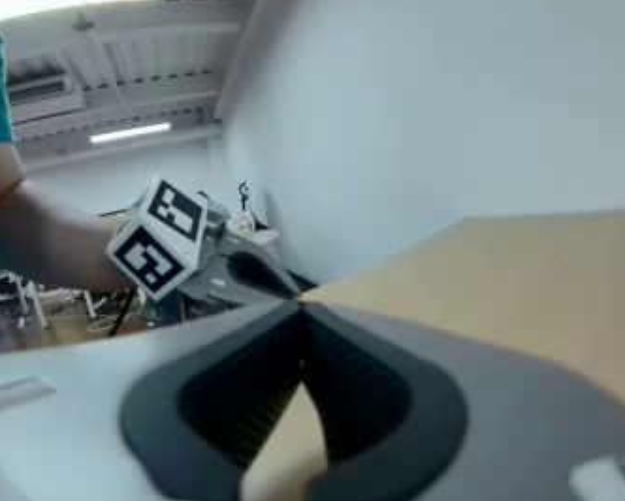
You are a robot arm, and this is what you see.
[INFO] point (480,68) distance from lens: 0.73 meters.
[INFO] Euclidean point (360,238)–point (497,23): 1.34 meters.
[INFO] camera depth of point (360,238): 1.78 meters.
[INFO] 3D distance between point (398,194) and point (59,4): 2.07 meters.
[INFO] depth of point (59,4): 0.79 meters.
